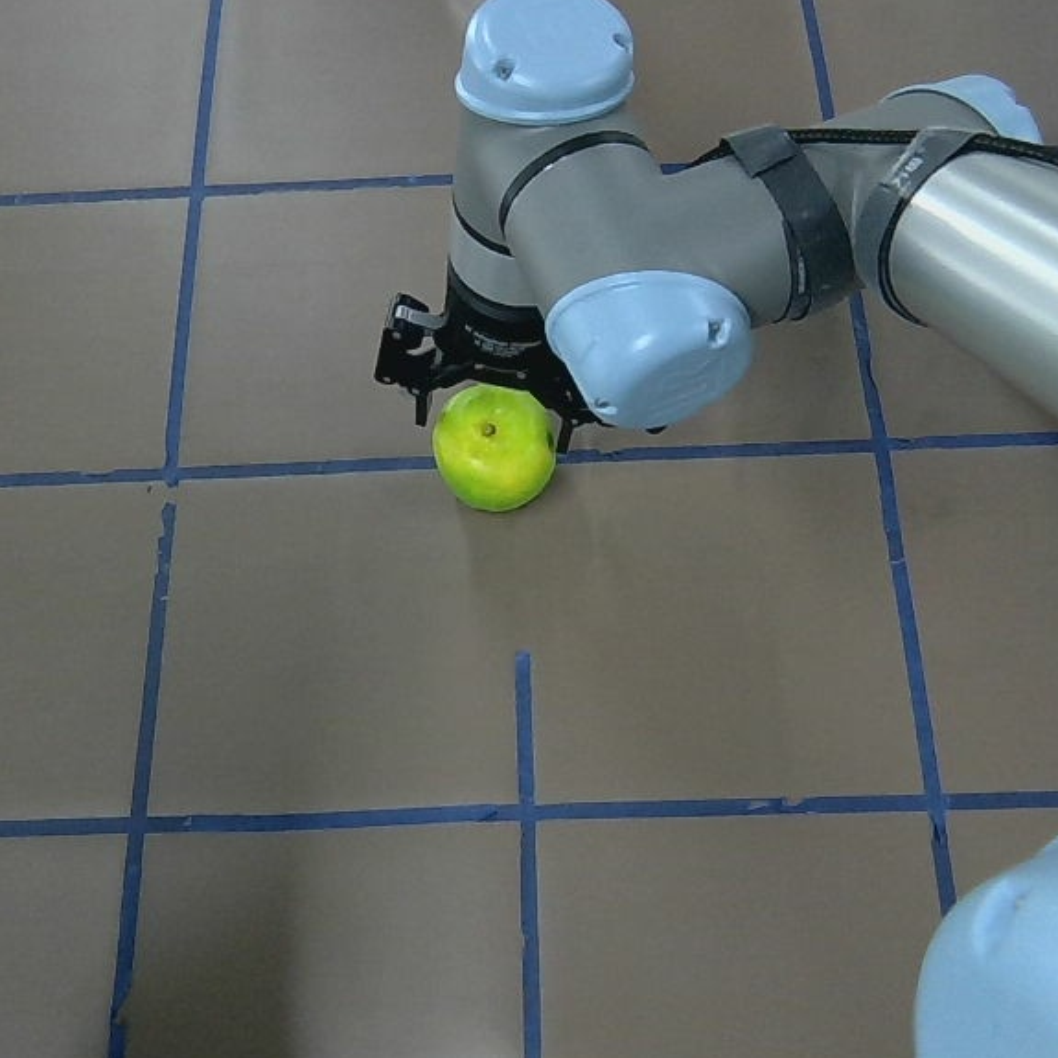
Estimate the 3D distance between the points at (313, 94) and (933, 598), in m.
0.610
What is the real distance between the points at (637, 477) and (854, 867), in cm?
28.1
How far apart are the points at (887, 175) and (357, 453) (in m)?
0.469
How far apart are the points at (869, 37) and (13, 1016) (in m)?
0.923
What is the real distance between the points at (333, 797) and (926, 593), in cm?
40.0
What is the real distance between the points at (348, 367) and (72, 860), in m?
0.374
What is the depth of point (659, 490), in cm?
86.7
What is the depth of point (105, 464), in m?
0.902
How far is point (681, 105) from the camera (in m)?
0.999
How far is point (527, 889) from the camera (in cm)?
76.7
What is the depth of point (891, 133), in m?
0.530
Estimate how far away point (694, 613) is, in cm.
83.2
